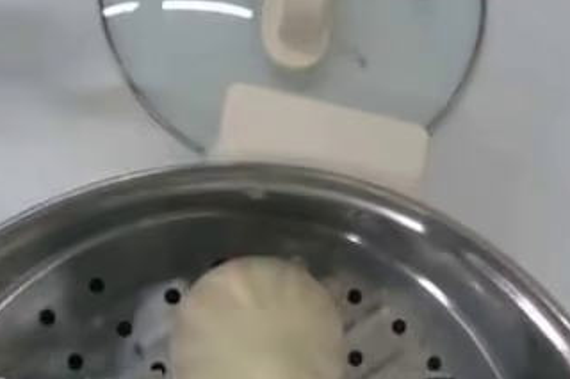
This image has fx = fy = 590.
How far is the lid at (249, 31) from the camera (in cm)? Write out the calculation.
Real span ≈ 27.3 cm
Edges: (105, 31), (481, 31)
Span in the image = 481 − 105 = 376 px
Depth = focal length × real span ÷ span in the image = 590 × 27.3 ÷ 376 = 42.8 cm
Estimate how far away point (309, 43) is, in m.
0.389
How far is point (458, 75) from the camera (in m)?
0.427
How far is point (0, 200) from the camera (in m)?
0.402
